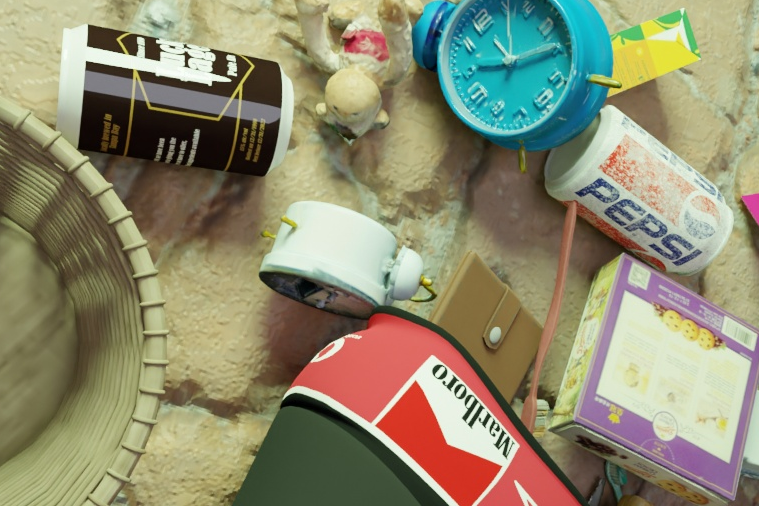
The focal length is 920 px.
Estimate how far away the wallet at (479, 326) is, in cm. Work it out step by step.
Edge pixels: (470, 252), (510, 401)
Real span across the line of sight ≈ 10.9 cm
Apparent span = √((510 − 470)² + (401 − 252)²) = 154 px
Depth = focal length × real span ÷ apparent span = 920 × 10.9 ÷ 154 = 65.1 cm
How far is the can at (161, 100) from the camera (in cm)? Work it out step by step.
Edge pixels: (59, 85), (292, 117)
Real span across the line of sight ≈ 14.2 cm
Apparent span = √((292 − 59)² + (117 − 85)²) = 235 px
Depth = focal length × real span ÷ apparent span = 920 × 14.2 ÷ 235 = 55.6 cm
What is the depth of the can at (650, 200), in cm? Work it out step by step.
Edge pixels: (558, 146), (711, 262)
Real span across the line of sight ≈ 14.6 cm
Apparent span = √((711 − 558)² + (262 − 146)²) = 192 px
Depth = focal length × real span ÷ apparent span = 920 × 14.6 ÷ 192 = 70.0 cm
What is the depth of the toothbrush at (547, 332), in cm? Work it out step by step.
Edge pixels: (574, 202), (526, 428)
Real span across the line of sight ≈ 17.1 cm
Apparent span = √((574 − 526)² + (428 − 202)²) = 231 px
Depth = focal length × real span ÷ apparent span = 920 × 17.1 ÷ 231 = 68.1 cm
